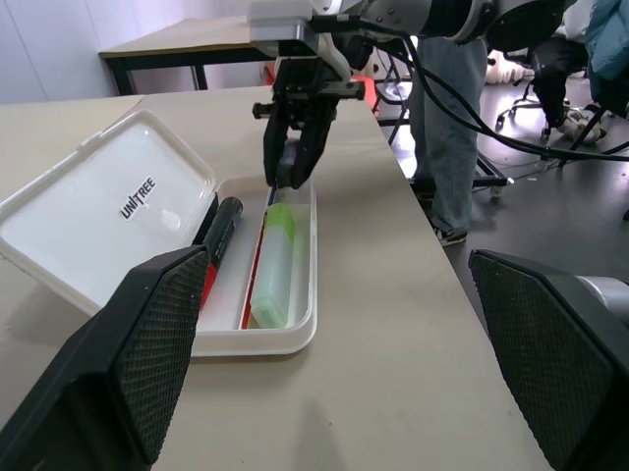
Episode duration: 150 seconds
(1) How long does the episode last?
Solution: 150 seconds
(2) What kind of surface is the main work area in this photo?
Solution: It is a plain, light beige tabletop.
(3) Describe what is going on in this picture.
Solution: A robot arm with a black gripper is reaching into a white case on a beige table, with another gripper's dark jaws at the edges of the view. The case holds a few pens or markers, including a pale green one. Behind the table, people and chairs can be seen on a grey floor.
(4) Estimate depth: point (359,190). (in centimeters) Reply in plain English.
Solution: Relative to the camera, point (359,190) sits at a depth of 35.7 cm.
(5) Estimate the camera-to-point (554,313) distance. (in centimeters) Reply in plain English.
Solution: The z-distance from the camera to point (554,313) is 6.8 cm.
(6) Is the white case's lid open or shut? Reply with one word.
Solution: Open
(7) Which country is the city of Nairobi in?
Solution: Nairobi is in Kenya.
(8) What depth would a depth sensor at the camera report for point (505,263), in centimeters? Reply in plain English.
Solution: Point (505,263) sits 8.7 cm from the camera.
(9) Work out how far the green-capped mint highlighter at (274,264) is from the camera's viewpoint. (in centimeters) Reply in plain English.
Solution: The camera sees the green-capped mint highlighter at (274,264) at a depth of 23.3 cm.
